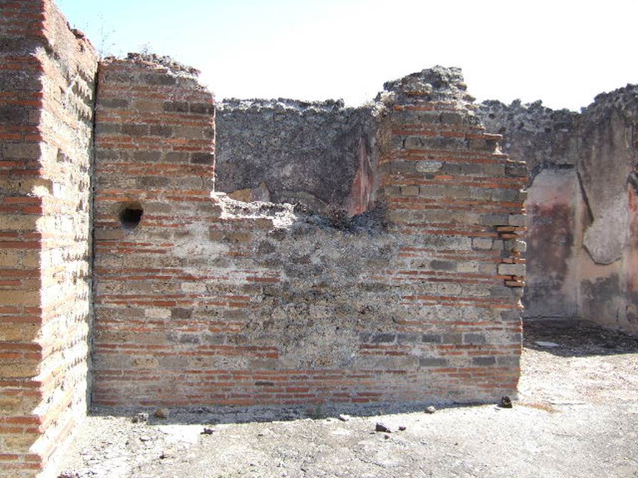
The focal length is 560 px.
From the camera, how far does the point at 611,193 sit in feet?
31.1

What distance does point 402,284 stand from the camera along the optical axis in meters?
5.11

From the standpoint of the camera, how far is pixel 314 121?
378 inches

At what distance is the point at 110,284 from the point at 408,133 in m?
2.94

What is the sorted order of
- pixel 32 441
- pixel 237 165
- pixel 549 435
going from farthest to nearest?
pixel 237 165 > pixel 549 435 > pixel 32 441

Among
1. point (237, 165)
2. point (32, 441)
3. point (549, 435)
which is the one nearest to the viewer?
point (32, 441)

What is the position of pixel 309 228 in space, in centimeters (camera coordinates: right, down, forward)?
(-9, -10, 502)

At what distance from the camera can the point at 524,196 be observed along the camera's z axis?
5250 millimetres

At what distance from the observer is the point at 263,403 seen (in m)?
4.92

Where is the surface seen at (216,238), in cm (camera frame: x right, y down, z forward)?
(-88, -1, 482)

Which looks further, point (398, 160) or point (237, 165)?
point (237, 165)

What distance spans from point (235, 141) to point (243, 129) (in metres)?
0.25

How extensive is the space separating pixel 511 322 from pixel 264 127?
5.74 meters

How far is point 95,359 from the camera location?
468cm

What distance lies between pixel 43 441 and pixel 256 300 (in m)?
1.95

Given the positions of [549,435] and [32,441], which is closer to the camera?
[32,441]

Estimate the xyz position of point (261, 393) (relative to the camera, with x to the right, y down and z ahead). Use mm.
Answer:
(-505, 1352, 4906)

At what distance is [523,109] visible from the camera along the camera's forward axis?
34.0 ft

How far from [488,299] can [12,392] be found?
12.9ft

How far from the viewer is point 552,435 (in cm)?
457

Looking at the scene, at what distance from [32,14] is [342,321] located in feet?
10.9

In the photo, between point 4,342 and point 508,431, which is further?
point 508,431

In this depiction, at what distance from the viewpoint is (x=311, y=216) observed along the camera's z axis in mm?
5230
